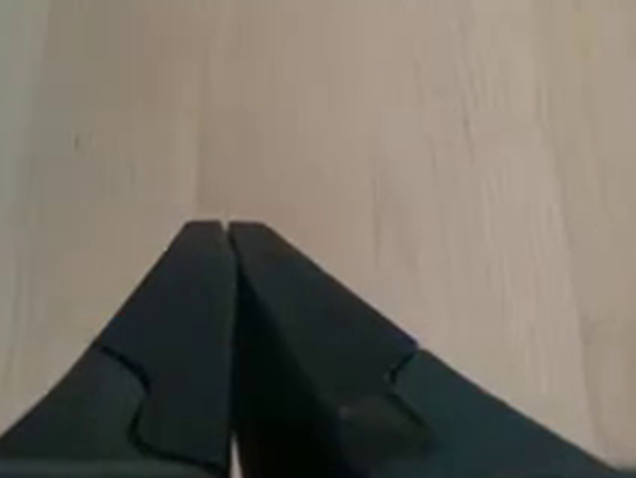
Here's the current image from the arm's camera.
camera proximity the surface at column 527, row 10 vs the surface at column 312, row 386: the surface at column 312, row 386
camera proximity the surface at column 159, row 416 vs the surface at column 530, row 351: the surface at column 159, row 416
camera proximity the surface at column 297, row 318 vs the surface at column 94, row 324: the surface at column 297, row 318
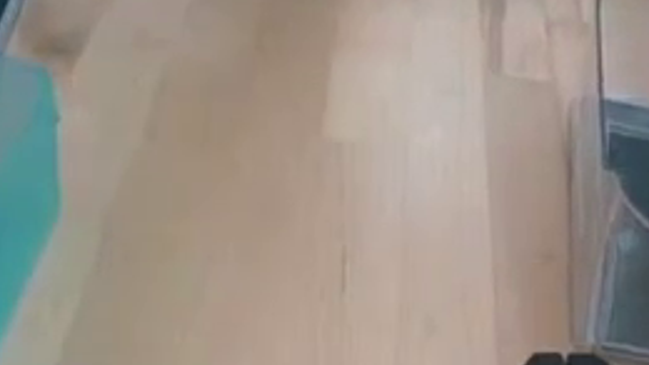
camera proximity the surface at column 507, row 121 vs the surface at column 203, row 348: the surface at column 203, row 348
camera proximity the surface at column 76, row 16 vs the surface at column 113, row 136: the surface at column 113, row 136
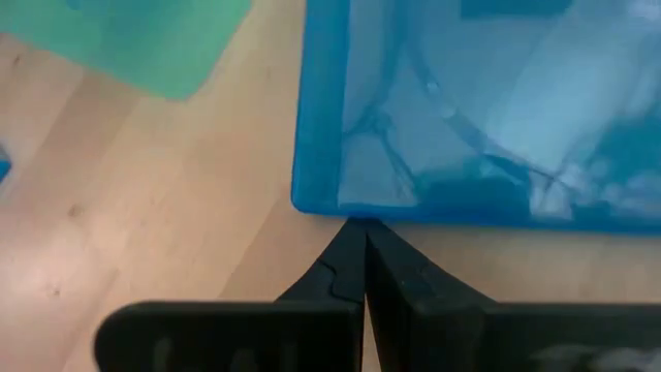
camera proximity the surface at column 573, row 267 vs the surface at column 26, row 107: the surface at column 573, row 267
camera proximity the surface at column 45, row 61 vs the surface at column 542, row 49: the surface at column 542, row 49
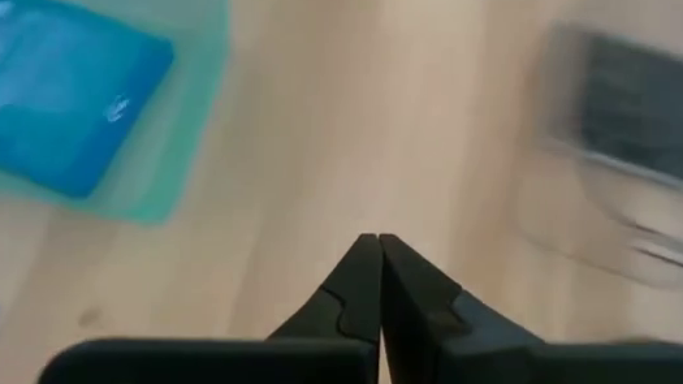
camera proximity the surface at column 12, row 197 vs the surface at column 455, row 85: the surface at column 12, row 197
